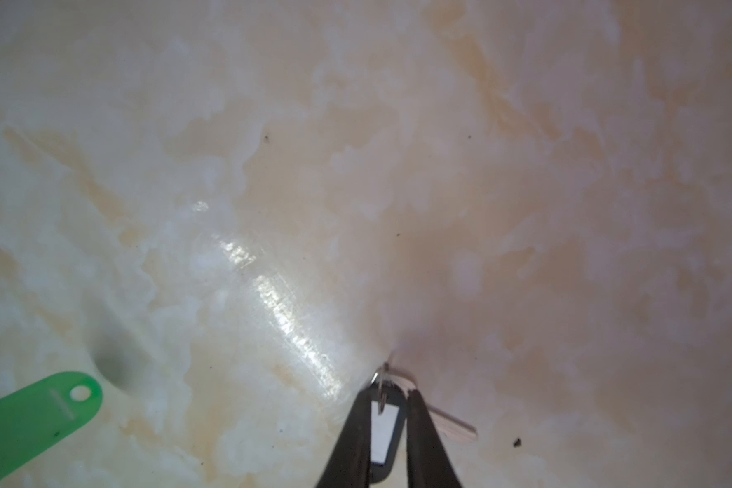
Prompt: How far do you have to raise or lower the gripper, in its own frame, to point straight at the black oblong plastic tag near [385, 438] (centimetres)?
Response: The gripper should go 3.7 centimetres down.

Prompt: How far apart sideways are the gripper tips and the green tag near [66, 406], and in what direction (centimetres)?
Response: Estimate: 11.9 centimetres to the left.

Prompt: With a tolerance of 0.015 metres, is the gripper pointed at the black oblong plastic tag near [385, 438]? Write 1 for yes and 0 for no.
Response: 0

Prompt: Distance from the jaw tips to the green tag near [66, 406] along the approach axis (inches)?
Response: Approximately 0.3 inches.

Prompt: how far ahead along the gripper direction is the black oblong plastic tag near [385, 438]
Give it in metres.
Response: 0.012 metres ahead.

